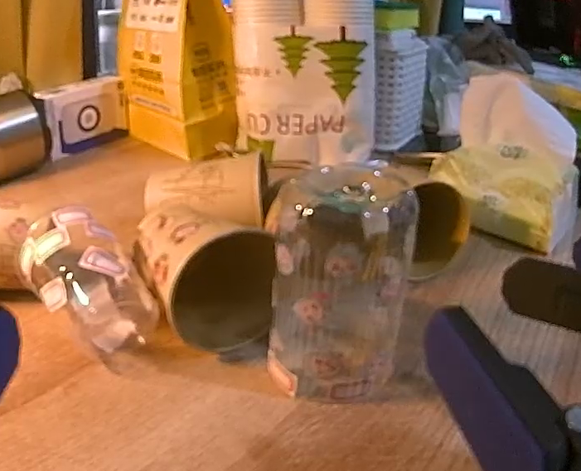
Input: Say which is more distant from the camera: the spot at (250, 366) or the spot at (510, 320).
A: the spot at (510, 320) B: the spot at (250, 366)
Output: A
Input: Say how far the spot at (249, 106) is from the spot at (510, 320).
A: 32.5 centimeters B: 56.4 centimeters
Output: A
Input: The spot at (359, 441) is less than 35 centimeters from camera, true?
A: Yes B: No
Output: A
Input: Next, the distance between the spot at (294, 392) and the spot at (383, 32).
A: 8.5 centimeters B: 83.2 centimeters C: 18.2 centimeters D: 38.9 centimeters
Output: D
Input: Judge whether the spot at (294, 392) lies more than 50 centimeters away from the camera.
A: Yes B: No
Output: B
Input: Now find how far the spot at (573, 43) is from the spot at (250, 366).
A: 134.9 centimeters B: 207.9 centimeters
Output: B
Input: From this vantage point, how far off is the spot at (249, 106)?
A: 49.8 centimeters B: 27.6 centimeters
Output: A
